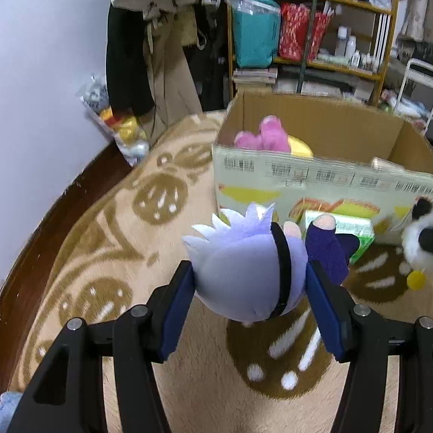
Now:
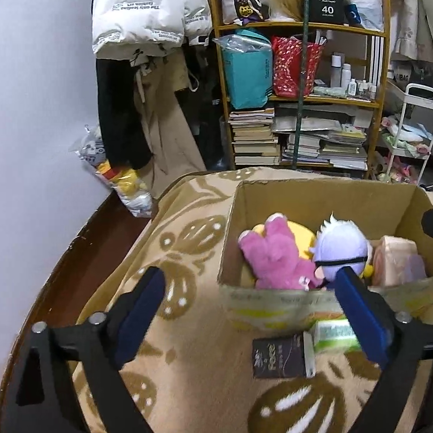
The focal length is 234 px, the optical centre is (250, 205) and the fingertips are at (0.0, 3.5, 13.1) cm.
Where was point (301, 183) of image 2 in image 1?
[298, 99]
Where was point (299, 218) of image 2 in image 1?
[294, 132]
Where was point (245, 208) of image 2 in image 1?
[243, 114]
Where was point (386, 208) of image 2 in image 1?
[378, 134]
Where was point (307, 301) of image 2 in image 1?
[297, 176]
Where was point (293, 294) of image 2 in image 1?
[283, 159]
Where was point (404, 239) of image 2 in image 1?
[393, 163]
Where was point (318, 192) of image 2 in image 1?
[314, 110]
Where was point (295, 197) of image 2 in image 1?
[291, 112]
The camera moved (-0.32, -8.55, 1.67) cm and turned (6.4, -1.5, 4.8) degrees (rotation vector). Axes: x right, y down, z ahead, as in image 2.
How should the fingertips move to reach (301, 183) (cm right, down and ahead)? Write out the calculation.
Match in image 1: (298, 99)
Lens distortion: too large to triangulate
Depth by eye ≈ 26.8 cm
Right of the camera ≈ 6.0 cm
Down from the camera ≈ -2.6 cm
From the fingertips = (right, down, depth) - fingertips = (6.0, -2.6, 26.8) - (0.0, 3.5, 13.1) = (6.0, -6.1, 13.7) cm
Between the fingers? no
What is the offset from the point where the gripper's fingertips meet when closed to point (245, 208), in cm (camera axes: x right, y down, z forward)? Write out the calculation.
Match in image 1: (243, 114)
Lens distortion: small
Without the rotation = (243, 114) rotated by (-6.4, 1.5, -4.8) degrees = (243, 144)
Shift in y = 144 - 208 = -64 px
Pixels from centre = 144 - 205 = -61 px
Depth = (focal length * move down - pixels from centre * move ahead) / shift = (234 * (-8.55) - (-61) * 1.67) / (-64) = (-2000.7 - (-101.87)) / (-64) = -1898.83 / (-64) = 29.7 cm
Right of the camera = (x - centre x) * depth / focal length = (245 - 250) * 29.7 / 234 = -0.6 cm
Down from the camera = (y - centre y) * depth / focal length = (208 - 205) * 29.7 / 234 = 0.4 cm
From the fingertips = (right, down, depth) - fingertips = (-0.6, 0.4, 29.7) - (0.0, 3.5, 13.1) = (-0.6, -3.1, 16.6) cm
Between the fingers? no
